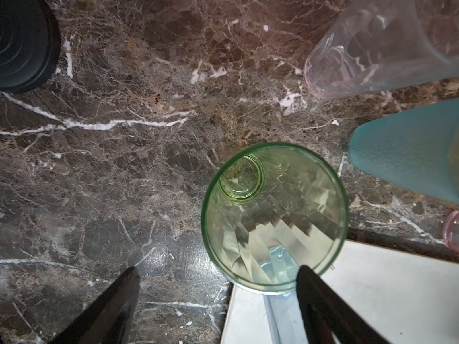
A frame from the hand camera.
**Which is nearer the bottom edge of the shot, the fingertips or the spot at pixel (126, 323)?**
The spot at pixel (126, 323)

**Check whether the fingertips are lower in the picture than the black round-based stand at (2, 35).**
Yes

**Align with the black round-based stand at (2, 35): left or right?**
left

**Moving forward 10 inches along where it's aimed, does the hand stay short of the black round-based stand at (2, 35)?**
No

